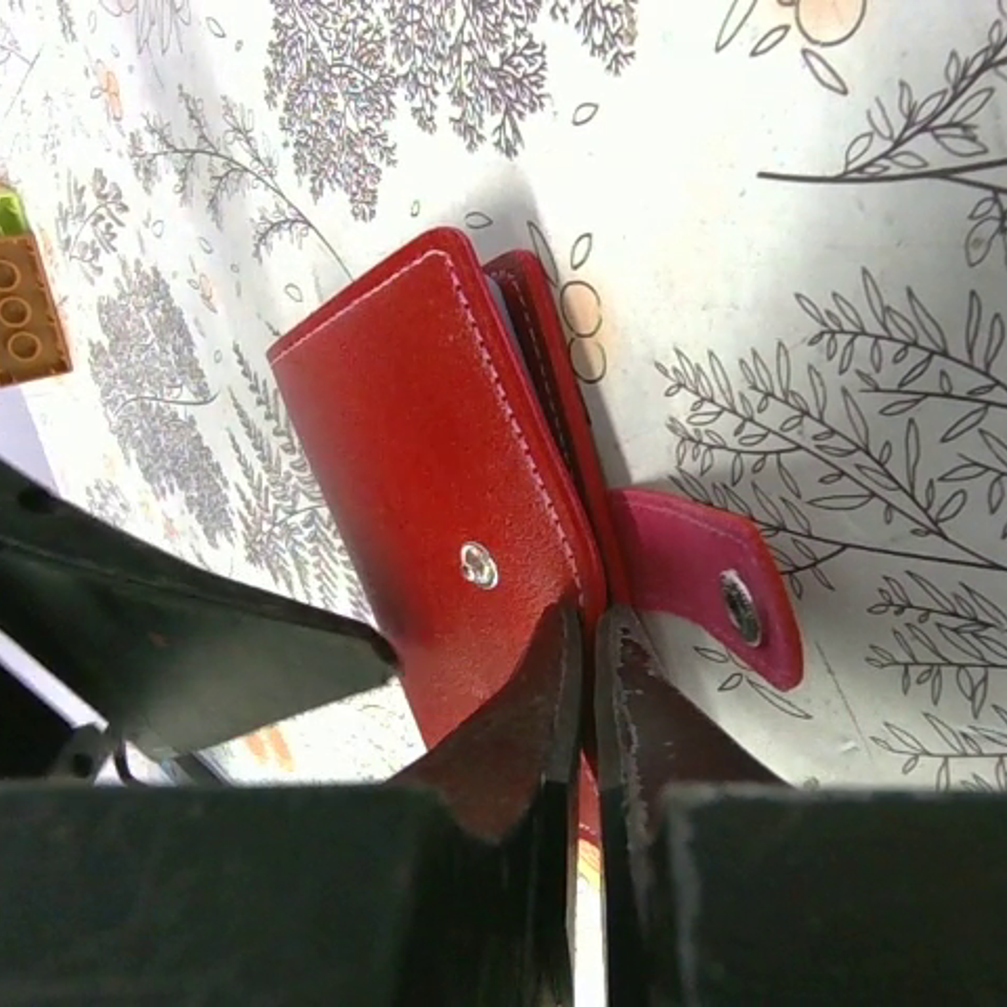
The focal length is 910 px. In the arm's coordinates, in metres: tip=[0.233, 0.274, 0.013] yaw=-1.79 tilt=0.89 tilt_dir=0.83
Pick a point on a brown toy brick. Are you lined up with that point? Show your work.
Brown toy brick: pixel (24, 351)
Spot straight below the gripper: (641, 600)
Error right in the image ≈ -0.378 m
Error up in the image ≈ -0.034 m (measured parallel to the ground, though from here the point appears above the landing spot)
Image right, in the arm's axes = (cos(yaw), sin(yaw)) = (cos(-1.79), sin(-1.79)) = (-0.217, -0.976)
Image up, in the arm's axes = (-sin(yaw), cos(yaw)) = (0.976, -0.217)
Move = error right × image right + error up × image up = -0.378 × (-0.217, -0.976) + (-0.034) × (0.976, -0.217) = (0.049, 0.376) m
New position = tip + move = (0.233, 0.274) + (0.049, 0.376) = (0.282, 0.650) m
Distance to move = √(0.049² + 0.376²) = 0.379 m
Lined up (within 0.02 m)? 0.379 ≥ 0.02, so no
